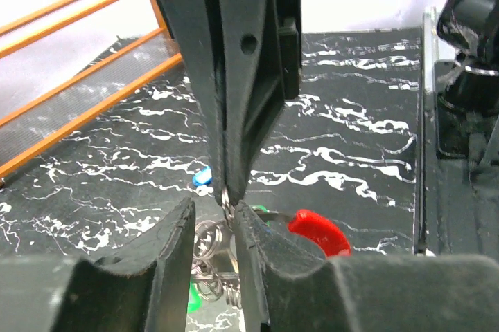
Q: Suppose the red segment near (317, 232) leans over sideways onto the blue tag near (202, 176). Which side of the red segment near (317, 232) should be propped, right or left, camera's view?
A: Left
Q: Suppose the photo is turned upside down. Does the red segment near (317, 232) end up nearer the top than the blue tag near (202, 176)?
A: Yes
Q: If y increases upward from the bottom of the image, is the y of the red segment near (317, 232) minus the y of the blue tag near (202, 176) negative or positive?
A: Negative
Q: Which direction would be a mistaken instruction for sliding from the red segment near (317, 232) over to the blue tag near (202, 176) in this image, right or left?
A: Right
